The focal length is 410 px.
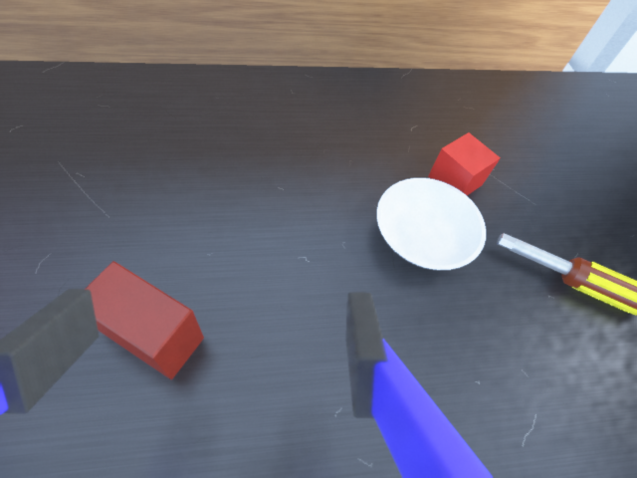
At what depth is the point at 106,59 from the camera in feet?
2.085

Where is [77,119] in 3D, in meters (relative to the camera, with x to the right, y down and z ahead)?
(-0.201, -0.100, 0.341)

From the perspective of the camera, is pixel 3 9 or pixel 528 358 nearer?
pixel 528 358

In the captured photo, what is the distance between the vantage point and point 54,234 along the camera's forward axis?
0.282 m

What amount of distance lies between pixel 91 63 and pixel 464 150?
342 mm

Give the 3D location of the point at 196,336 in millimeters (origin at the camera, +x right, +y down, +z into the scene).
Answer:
(-71, 57, 240)

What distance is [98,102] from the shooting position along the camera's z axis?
1.159 ft

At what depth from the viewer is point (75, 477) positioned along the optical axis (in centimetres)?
21.0

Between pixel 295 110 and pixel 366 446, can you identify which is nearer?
pixel 366 446

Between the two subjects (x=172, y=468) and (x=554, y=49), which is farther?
(x=554, y=49)

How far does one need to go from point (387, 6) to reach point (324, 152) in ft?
1.291

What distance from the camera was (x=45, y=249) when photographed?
0.275m

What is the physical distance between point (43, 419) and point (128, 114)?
0.791ft

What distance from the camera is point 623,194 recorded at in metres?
0.356

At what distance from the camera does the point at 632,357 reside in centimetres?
27.6

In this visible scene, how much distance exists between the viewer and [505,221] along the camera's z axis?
0.327 m

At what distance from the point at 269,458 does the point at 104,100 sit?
1.039 ft
